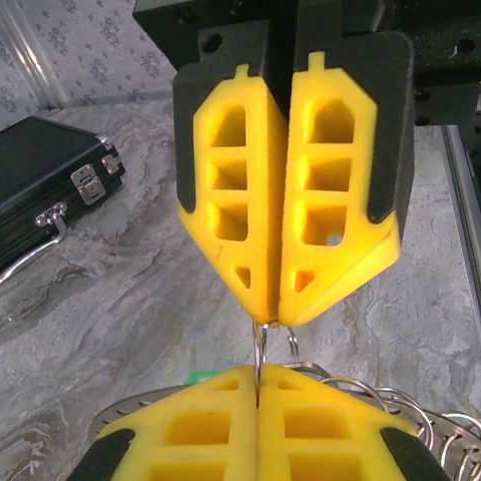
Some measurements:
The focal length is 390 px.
**left or right for the black case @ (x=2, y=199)**
left

**Along the gripper's pointing direction, would the black case lie beyond a 60 cm advance? (Y/N)**
N

